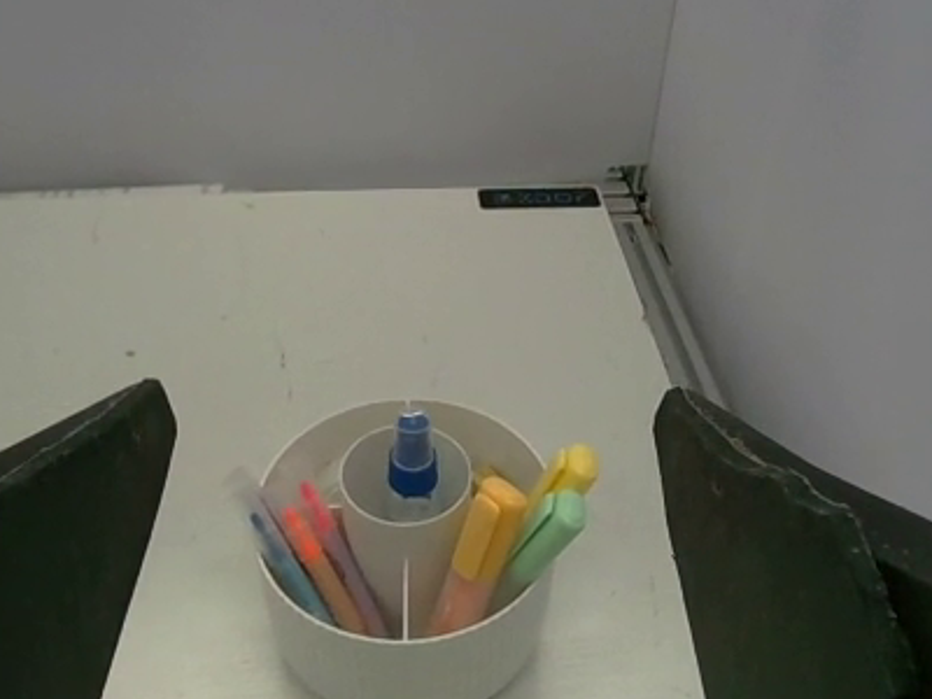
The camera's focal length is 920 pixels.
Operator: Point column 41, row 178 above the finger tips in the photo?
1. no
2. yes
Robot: 2. yes
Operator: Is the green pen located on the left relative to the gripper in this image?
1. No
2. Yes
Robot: 1. No
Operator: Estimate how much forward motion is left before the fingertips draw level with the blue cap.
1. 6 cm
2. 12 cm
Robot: 2. 12 cm
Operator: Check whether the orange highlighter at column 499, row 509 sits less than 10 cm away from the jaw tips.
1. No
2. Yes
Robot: 1. No
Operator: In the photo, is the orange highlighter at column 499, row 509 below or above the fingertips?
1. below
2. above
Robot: 1. below
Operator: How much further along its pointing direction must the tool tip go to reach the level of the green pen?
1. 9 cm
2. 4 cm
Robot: 1. 9 cm
